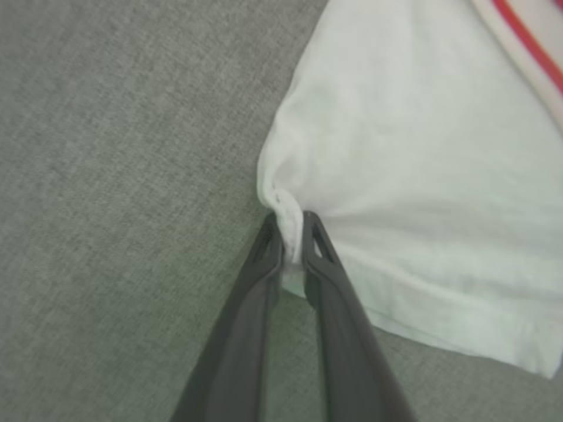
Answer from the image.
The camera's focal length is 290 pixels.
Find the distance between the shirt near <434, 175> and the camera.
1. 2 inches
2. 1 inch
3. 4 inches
3.
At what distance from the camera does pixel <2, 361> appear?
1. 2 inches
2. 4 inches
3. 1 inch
2.
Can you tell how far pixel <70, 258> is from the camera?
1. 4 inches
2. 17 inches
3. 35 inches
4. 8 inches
1.
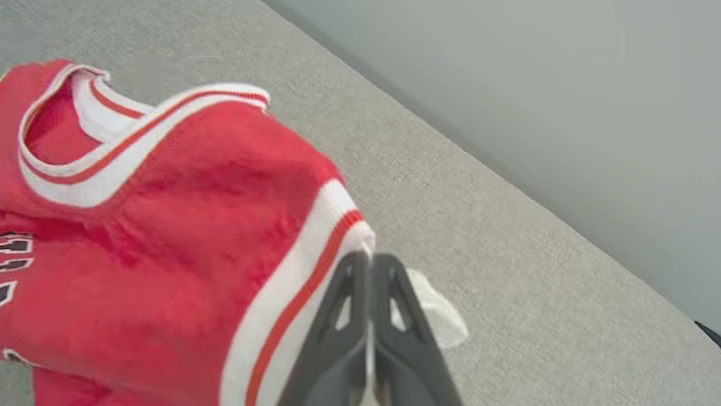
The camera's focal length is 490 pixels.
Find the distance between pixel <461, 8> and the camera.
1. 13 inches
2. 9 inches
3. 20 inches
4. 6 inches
3.
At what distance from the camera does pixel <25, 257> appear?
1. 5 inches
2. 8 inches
2.
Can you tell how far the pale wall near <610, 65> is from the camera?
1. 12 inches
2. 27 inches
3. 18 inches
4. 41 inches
3.
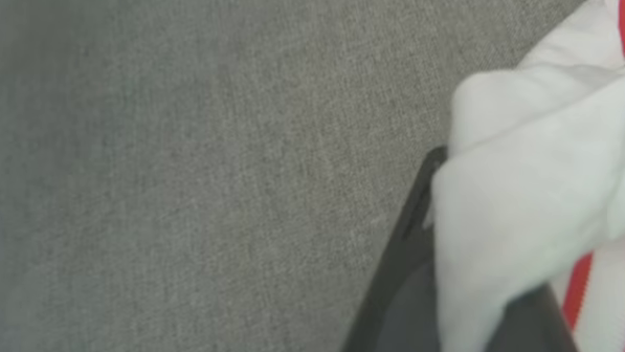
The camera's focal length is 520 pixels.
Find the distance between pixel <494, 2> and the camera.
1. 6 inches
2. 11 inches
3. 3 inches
1.
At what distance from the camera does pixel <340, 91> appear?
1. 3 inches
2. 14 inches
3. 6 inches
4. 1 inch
3.
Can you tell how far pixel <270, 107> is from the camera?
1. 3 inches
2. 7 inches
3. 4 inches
2.
